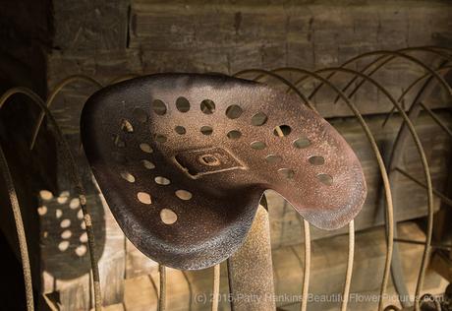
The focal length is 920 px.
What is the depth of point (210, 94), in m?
1.502
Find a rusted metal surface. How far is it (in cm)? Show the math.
Pixel: (212, 162)
Edge pixels: (84, 151), (362, 176)
Apparent span = sqrt((362 - 84)**2 + (176 - 151)**2) = 279 px
Physical span ~ 43.0 cm
Depth = focal length * physical span / apparent span = 920 * 43.0 / 279 = 141.8 cm
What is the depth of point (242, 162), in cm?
145.7
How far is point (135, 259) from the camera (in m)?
2.007
